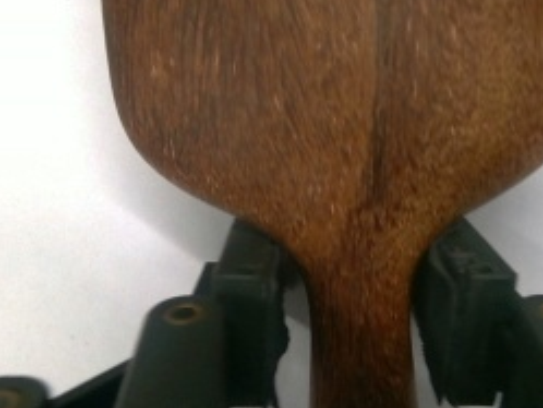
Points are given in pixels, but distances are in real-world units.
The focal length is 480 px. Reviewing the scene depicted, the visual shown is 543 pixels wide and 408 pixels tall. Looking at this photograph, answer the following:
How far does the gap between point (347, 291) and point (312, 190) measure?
0.054ft

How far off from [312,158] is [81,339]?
0.077 meters

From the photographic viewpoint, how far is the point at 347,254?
7.1cm

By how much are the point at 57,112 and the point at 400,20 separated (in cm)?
8.6

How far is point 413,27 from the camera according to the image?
0.220ft

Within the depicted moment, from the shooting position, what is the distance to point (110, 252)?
115 mm

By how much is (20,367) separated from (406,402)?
0.091m

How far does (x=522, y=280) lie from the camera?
10.7 centimetres

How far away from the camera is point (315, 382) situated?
77 millimetres

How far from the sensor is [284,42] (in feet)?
0.228

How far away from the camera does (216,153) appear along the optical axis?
0.240 ft

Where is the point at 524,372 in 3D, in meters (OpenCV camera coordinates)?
(0.032, 0.021, 0.057)

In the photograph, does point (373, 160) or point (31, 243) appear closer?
point (373, 160)

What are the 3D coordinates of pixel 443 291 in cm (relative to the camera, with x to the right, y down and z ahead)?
(2.5, 1.3, 6.7)

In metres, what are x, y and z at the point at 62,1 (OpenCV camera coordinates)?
(-0.051, -0.050, 0.119)

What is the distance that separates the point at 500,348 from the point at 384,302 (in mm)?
17

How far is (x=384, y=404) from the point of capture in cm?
7.3

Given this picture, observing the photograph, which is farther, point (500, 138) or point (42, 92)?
point (42, 92)

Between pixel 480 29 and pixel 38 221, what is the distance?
10.4cm

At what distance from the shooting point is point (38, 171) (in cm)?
11.7

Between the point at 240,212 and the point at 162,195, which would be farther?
the point at 162,195
